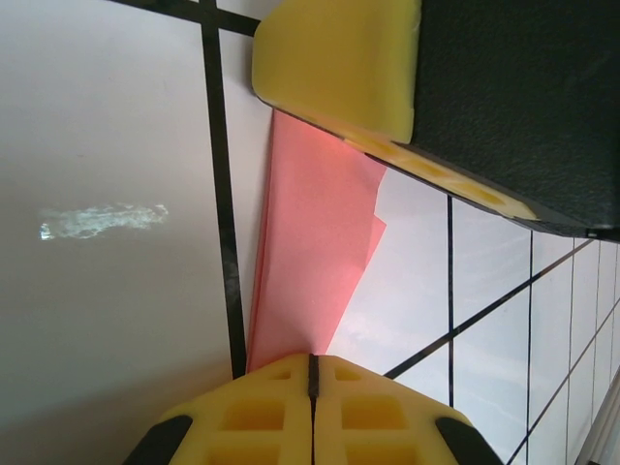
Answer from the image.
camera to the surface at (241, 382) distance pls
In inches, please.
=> 3.0 in.
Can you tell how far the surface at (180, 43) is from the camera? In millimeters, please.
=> 72 mm.
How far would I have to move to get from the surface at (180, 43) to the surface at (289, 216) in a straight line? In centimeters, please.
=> 4.3 cm.
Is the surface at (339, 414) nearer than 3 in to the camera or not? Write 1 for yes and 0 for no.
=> 1
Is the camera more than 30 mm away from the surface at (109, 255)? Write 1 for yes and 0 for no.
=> 1
